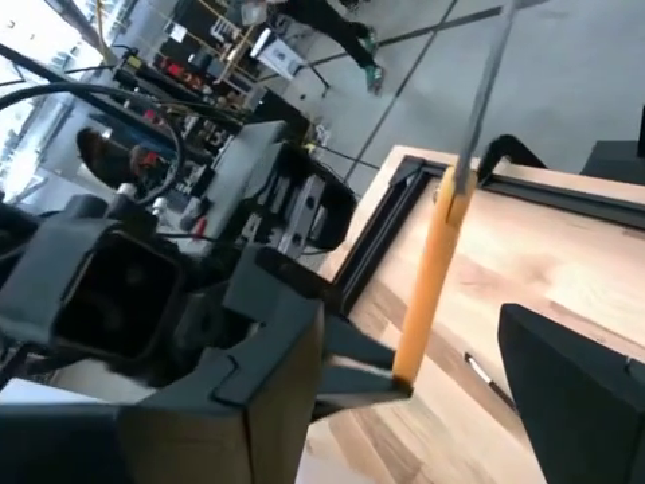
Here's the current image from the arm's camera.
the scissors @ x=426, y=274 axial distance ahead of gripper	0.02 m
